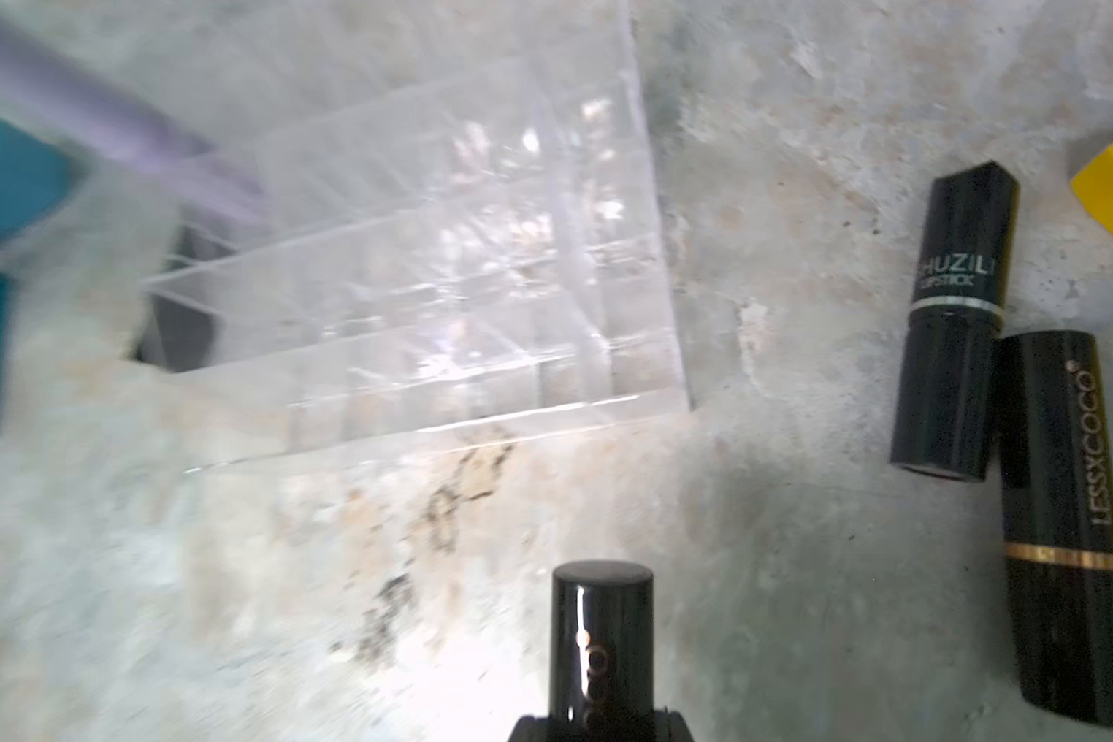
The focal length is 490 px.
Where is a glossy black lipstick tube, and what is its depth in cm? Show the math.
Pixel: (962, 269)
Edges: (937, 475), (974, 168)
Size in the image = √((974 - 937)² + (475 - 168)²) = 309 px
Physical size ≈ 6.6 cm
Distance from the camera = focal length × physical size / size in the image = 490 × 6.6 / 309 = 10.5 cm
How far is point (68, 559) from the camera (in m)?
0.184
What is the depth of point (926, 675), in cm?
11.8
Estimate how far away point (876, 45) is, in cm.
13.3
